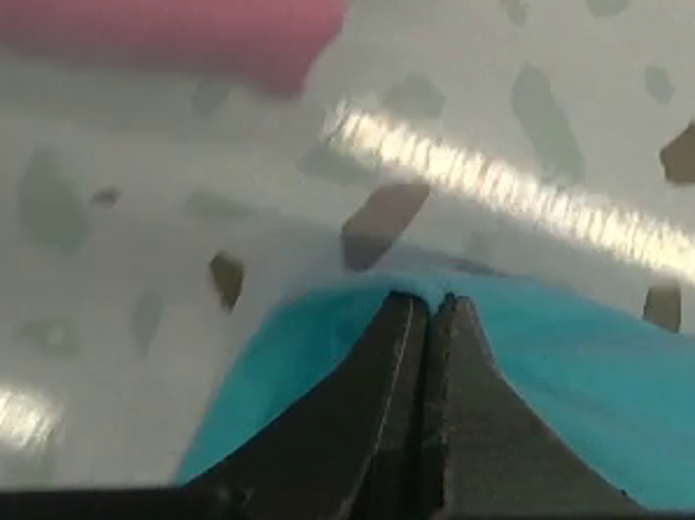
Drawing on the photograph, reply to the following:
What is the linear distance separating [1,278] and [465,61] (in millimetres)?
110

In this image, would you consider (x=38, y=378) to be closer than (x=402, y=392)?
No

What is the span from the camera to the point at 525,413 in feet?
0.312

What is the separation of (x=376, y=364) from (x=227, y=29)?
43mm

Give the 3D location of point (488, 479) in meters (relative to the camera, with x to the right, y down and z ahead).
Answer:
(0.012, 0.019, 0.079)

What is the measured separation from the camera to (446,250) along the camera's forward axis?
0.212 metres

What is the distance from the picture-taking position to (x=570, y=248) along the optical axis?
0.215m

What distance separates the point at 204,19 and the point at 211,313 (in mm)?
114

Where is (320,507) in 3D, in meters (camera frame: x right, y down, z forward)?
(-0.002, 0.019, 0.072)

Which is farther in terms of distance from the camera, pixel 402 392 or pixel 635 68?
pixel 635 68

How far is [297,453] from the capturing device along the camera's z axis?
0.287 ft

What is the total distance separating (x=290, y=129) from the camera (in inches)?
8.06

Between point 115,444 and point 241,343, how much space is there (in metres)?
0.034

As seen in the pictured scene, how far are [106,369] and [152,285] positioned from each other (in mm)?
20

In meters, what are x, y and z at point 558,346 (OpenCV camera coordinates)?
(0.050, 0.020, 0.212)

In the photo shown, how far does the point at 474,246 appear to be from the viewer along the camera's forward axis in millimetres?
213

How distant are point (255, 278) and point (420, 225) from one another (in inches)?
1.53

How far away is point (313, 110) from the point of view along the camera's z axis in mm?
205

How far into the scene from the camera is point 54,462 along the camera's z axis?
0.209 metres

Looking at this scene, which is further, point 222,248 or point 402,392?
point 222,248

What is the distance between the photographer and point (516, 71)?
20.8 centimetres
